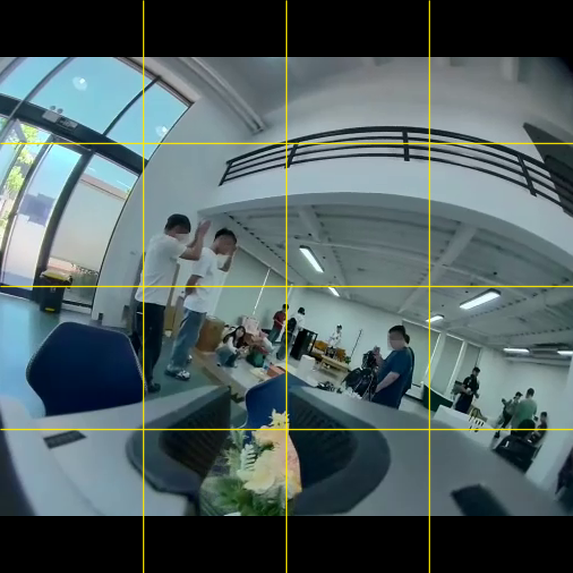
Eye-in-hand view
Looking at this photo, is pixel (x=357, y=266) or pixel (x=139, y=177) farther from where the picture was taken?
Pixel (x=357, y=266)
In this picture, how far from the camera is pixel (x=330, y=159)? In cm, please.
193 cm
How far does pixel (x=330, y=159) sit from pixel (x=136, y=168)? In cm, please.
296 cm
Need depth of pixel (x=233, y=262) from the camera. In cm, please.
402 cm
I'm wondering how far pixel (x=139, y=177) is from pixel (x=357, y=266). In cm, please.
448 cm
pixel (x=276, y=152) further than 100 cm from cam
Yes
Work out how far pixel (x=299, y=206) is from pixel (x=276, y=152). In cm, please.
113 cm
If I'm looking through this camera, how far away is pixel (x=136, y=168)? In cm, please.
190 cm
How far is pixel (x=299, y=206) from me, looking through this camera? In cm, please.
220 cm
